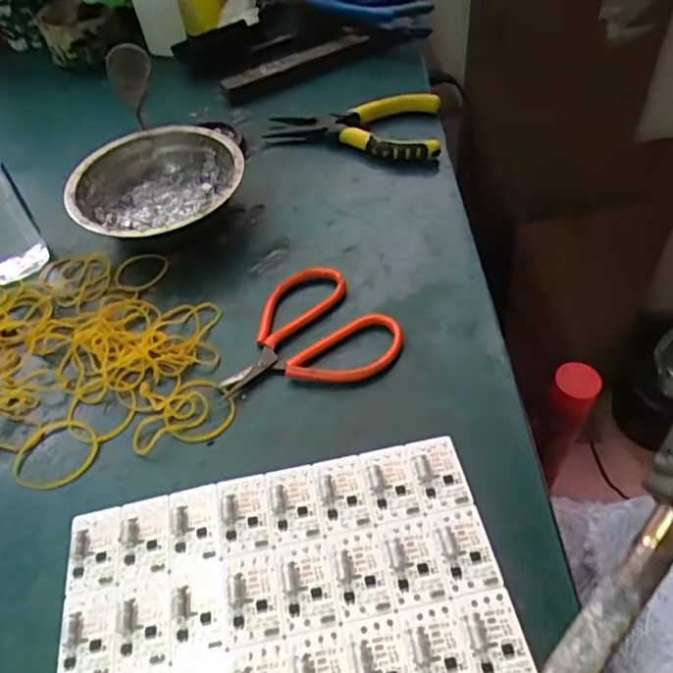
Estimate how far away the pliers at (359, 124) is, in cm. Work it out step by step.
Edges: (264, 138), (436, 139)
Real size parallel to the image plane ≈ 14.6 cm
Apparent size = √((436 − 264)² + (139 − 138)²) = 172 px
Focal length ≈ 570 px
Depth = focal length × real size / apparent size = 570 × 14.6 / 172 = 48.4 cm
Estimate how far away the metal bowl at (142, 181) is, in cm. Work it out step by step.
Edges: (63, 203), (244, 160)
Real size parallel to the image plane ≈ 14.0 cm
Apparent size = √((244 − 63)² + (203 − 160)²) = 186 px
Depth = focal length × real size / apparent size = 570 × 14.0 / 186 = 42.9 cm
